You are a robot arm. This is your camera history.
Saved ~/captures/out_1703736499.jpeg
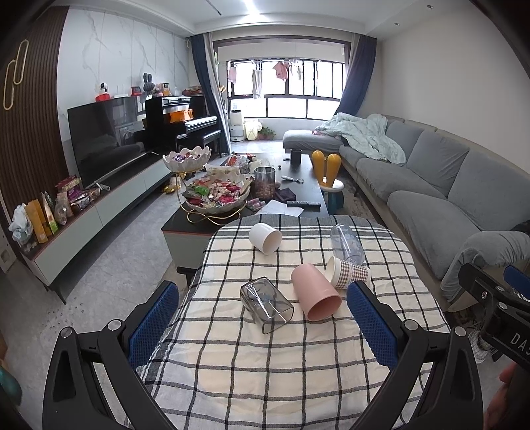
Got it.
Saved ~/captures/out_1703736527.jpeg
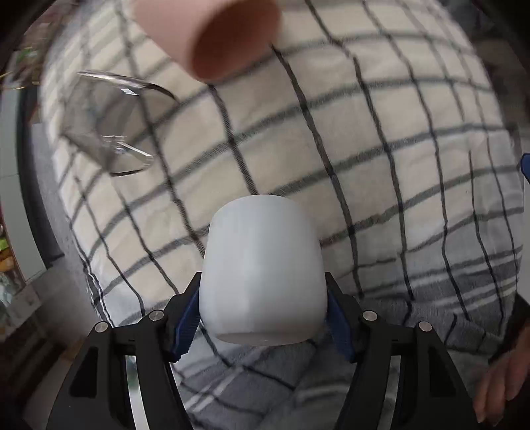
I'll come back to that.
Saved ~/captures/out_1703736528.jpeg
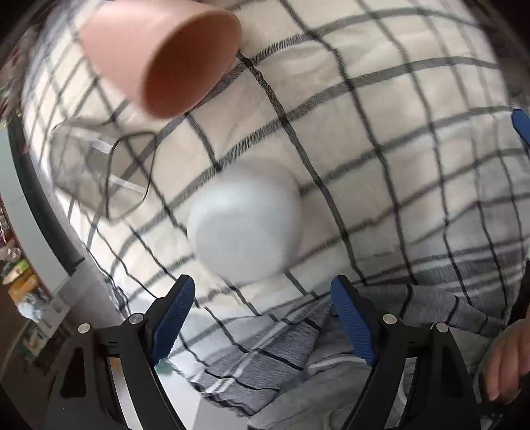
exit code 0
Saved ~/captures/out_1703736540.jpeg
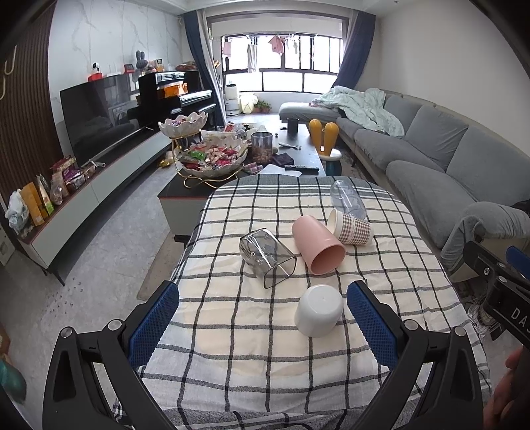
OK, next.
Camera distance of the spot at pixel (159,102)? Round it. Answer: Looking through the camera, the spot at pixel (159,102) is about 1.84 m away.
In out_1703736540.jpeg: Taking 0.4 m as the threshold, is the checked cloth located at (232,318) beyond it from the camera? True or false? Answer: False.
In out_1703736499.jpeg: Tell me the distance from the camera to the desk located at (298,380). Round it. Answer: The camera is separated from the desk located at (298,380) by 0.25 m.
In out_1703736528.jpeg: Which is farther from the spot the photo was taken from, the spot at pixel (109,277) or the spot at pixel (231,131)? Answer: In terms of distance to the camera, between the spot at pixel (109,277) and the spot at pixel (231,131) the larger belongs to the spot at pixel (109,277).
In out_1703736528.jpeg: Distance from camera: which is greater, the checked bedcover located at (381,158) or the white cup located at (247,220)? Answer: Of the pair the checked bedcover located at (381,158) and the white cup located at (247,220), the one farther out is the checked bedcover.
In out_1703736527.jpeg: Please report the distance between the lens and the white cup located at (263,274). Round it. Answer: The distance between the lens and the white cup located at (263,274) is 0.08 m.
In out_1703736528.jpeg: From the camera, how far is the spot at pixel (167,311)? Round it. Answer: The spot at pixel (167,311) has a depth from the camera of 0.07 m.
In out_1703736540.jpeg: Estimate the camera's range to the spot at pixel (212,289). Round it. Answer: The camera sees the spot at pixel (212,289) at a depth of 0.34 m.
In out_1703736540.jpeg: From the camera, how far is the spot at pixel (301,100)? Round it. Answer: The camera sees the spot at pixel (301,100) at a depth of 4.05 m.
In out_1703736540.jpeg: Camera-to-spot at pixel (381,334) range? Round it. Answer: Seen from the camera, the spot at pixel (381,334) lies at a depth of 0.07 m.
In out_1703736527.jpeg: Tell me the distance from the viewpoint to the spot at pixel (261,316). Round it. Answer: The spot at pixel (261,316) lies at roughly 0.07 m from the camera.
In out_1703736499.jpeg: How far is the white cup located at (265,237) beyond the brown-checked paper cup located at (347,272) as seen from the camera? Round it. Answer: Behind the brown-checked paper cup located at (347,272), at a greater camera distance, sits the white cup located at (265,237), by 0.10 m.
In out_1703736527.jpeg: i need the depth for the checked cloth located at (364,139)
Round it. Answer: The checked cloth located at (364,139) lies at roughly 0.14 m from the camera.
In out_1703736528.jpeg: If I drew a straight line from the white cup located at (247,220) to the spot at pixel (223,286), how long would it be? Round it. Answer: In the real scene, the white cup located at (247,220) and the spot at pixel (223,286) are separated by 0.14 m, point to point.
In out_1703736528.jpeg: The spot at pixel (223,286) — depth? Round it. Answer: The estimated depth of the spot at pixel (223,286) from the camera is 0.22 m.
